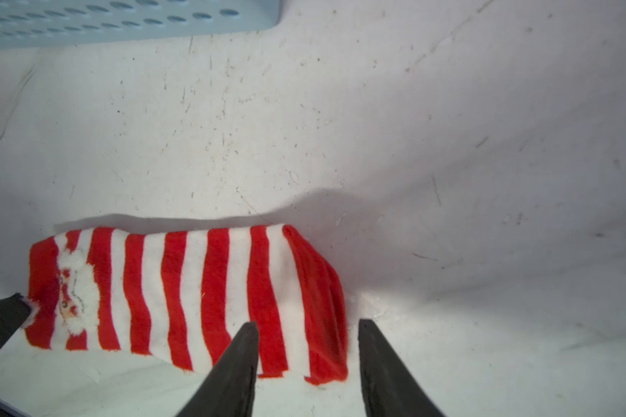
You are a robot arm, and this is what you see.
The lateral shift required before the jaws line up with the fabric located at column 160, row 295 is ninety-four millimetres to the left.
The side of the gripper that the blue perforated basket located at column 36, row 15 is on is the left.
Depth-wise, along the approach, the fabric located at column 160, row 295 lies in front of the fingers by forty-nine millimetres.
